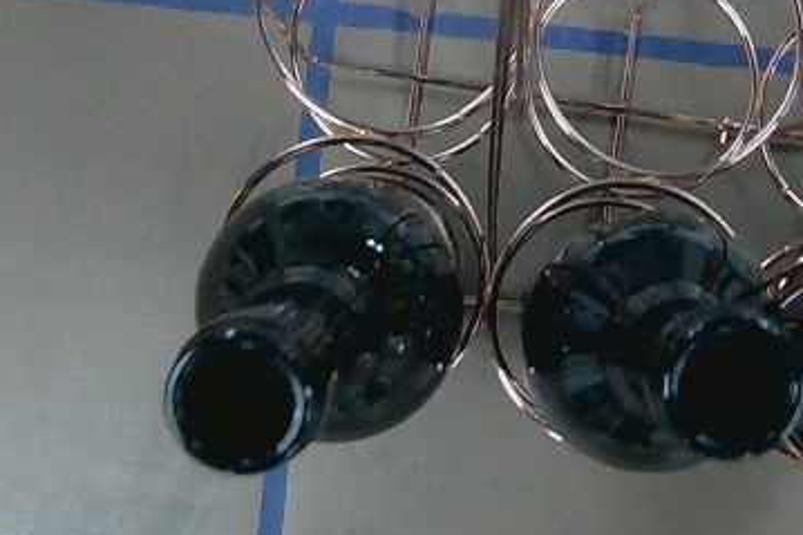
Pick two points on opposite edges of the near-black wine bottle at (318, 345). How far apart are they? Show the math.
True size ≈ 6.6 cm
Edges: (268, 193), (349, 437)
Apparent size = √((349 - 268)² + (437 - 193)²) = 257 px
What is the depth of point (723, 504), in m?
0.44
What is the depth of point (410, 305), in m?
0.26
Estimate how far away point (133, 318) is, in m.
0.43
